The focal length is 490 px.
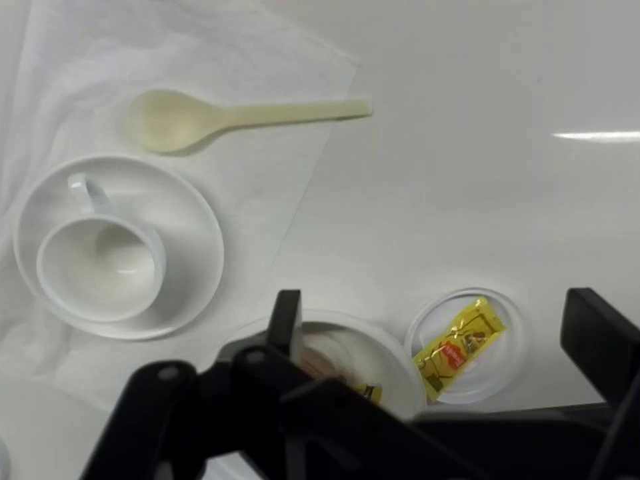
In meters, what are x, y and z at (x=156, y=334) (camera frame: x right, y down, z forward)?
(-0.105, 0.061, 0.321)

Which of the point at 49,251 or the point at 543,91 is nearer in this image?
the point at 49,251

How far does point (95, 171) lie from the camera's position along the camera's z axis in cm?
30.1

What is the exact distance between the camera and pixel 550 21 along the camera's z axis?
0.305 metres

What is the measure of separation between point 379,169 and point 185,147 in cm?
12.3

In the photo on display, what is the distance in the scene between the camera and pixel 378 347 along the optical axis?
327 millimetres

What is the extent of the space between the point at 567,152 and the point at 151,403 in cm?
31.7

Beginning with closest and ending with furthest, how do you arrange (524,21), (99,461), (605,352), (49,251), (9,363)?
(99,461), (605,352), (49,251), (524,21), (9,363)

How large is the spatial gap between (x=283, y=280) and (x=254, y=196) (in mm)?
61

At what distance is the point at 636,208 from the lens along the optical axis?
337mm

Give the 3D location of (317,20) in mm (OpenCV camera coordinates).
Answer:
(-1, -133, 296)

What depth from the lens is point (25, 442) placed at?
1.172 feet

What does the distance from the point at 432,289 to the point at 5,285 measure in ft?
0.919

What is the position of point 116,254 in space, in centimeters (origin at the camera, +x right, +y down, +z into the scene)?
(-12.7, 0.9, 31.3)

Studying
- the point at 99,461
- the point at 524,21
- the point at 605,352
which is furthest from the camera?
the point at 524,21

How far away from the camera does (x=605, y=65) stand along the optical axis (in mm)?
313

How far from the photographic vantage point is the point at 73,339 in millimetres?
336

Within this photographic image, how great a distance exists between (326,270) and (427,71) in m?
0.145

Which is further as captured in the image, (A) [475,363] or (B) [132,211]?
(A) [475,363]

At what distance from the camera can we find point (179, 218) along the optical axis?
311 millimetres

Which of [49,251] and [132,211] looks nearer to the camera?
[49,251]

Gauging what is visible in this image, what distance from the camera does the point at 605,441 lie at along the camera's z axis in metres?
0.077

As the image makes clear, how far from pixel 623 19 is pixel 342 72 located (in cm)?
18.5
